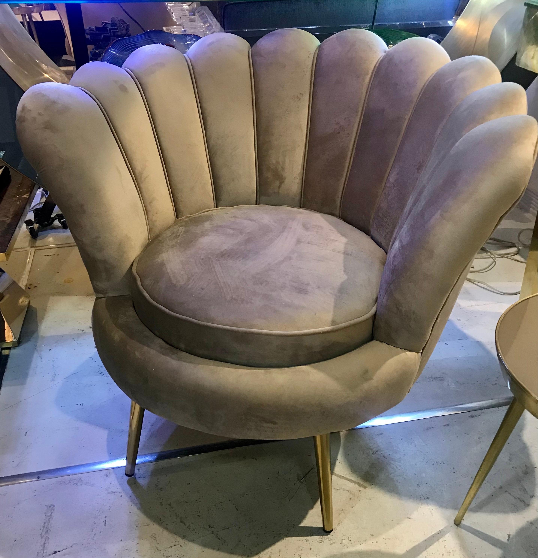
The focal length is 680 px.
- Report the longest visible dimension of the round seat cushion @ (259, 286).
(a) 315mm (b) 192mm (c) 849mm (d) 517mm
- (d) 517mm
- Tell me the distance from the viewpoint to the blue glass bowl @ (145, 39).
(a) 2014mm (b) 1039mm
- (a) 2014mm
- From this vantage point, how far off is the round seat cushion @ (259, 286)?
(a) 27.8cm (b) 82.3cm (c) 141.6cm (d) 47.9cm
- (c) 141.6cm
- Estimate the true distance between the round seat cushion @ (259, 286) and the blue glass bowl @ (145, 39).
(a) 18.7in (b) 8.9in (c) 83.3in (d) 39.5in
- (d) 39.5in
